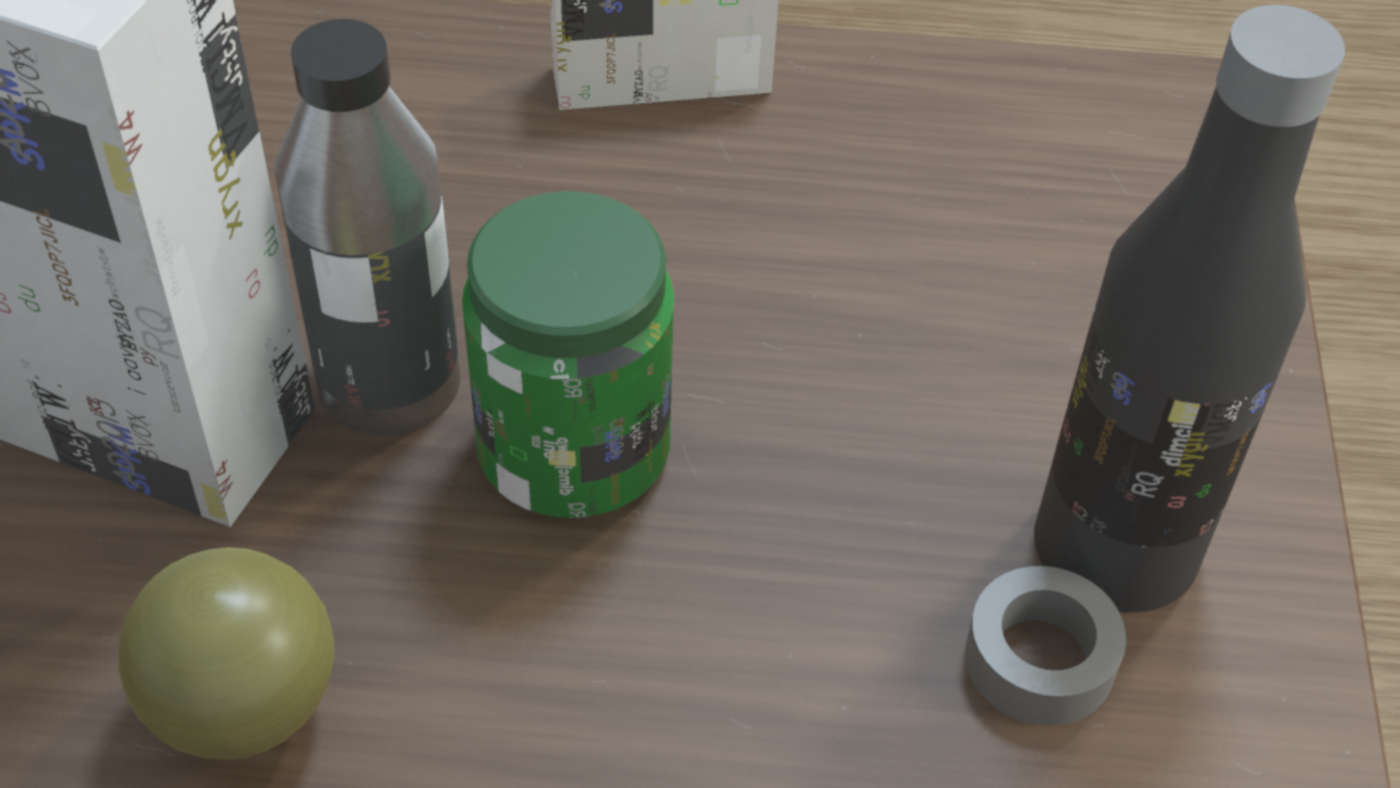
Would you mind estimating how wide the bottle @ (1191, 327) is in mm?
59 mm
the roll of tape how wide
Report lengths in mm.
50 mm
Measure the width of the ball from the image. Report lengths in mm.
65 mm
what is distance of the bottle @ (1191, 327) to the camera
Report lengths in mm.
556 mm
